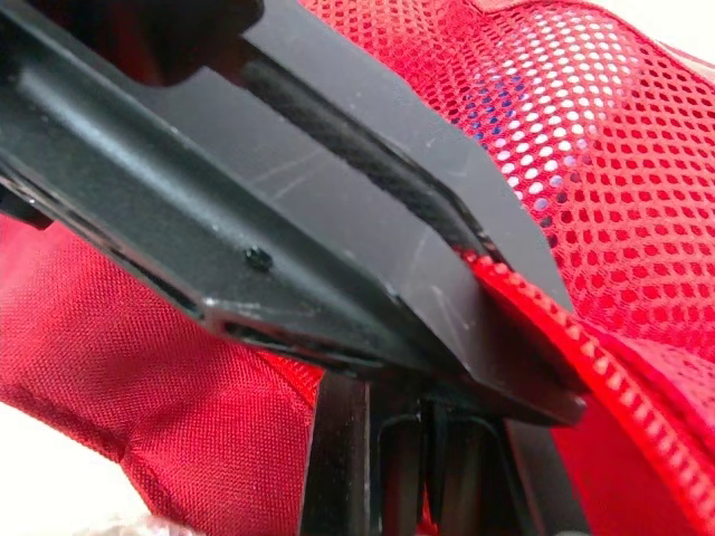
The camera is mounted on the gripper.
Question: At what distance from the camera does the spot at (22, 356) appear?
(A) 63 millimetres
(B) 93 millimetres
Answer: (B)

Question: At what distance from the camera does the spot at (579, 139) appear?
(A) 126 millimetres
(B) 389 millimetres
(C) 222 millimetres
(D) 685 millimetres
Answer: (A)

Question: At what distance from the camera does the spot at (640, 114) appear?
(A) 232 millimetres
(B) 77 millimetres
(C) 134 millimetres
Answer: (C)

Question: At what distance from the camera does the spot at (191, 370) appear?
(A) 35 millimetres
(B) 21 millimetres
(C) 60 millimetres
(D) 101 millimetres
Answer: (D)

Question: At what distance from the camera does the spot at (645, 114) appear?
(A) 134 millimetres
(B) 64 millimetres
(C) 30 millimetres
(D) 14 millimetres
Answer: (A)

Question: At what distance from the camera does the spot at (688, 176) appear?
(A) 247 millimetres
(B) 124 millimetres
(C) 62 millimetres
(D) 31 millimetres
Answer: (B)

